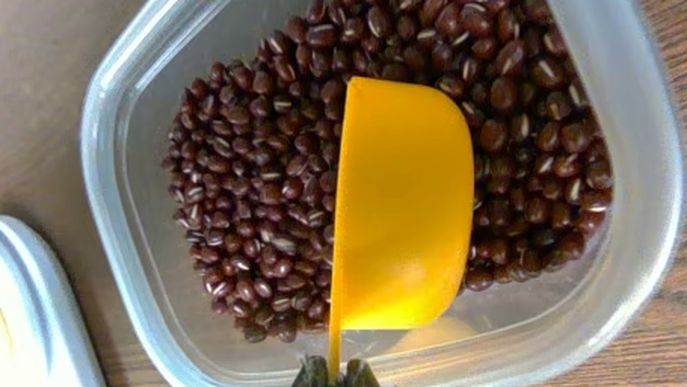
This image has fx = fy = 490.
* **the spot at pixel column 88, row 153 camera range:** 6.4 in.
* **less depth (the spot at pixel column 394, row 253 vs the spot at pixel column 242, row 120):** The spot at pixel column 394, row 253.
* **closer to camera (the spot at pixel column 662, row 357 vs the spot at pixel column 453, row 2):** The spot at pixel column 453, row 2.
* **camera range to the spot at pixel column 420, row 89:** 4.6 in.
